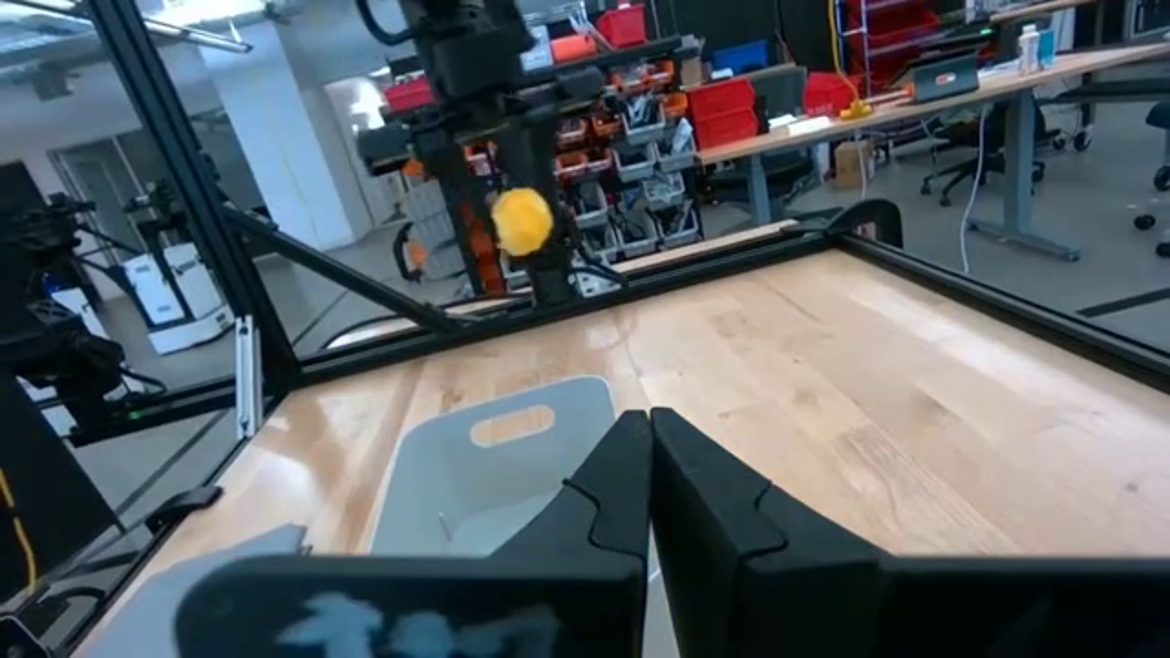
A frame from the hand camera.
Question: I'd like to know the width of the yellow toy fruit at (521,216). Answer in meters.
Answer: around 0.041 m

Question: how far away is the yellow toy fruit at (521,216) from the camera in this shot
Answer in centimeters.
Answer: around 42.4 cm

